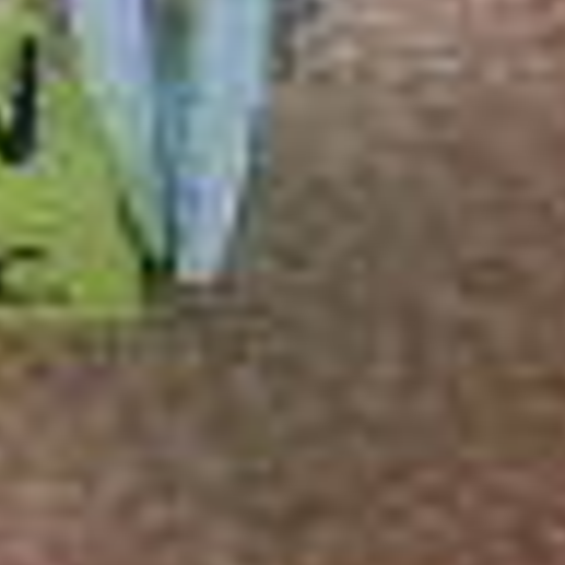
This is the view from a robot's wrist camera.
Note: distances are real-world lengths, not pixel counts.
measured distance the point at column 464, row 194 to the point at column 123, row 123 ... 7 cm
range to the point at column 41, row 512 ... 17 cm
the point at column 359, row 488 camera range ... 17 cm
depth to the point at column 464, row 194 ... 19 cm
